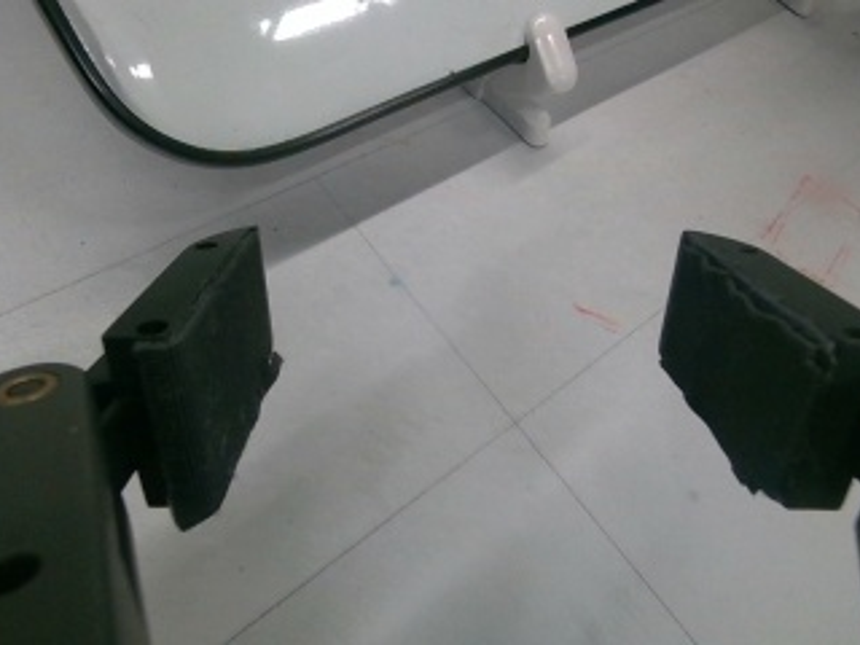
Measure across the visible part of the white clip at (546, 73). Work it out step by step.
Real size ≈ 3.2 cm
Endpoints: (503, 117), (572, 48)
Size in the image = √((572 − 503)² + (117 − 48)²) = 98 px
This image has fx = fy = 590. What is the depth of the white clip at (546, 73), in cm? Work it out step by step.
Distance = focal length × real size ÷ size in the image = 590 × 3.2 ÷ 98 = 19.3 cm
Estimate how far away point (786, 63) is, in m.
0.245
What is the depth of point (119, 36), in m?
0.118
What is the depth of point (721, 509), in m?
0.145
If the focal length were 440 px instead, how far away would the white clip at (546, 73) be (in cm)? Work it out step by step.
Distance = focal length × real size ÷ size in the image = 440 × 3.2 ÷ 98 = 14.4 cm
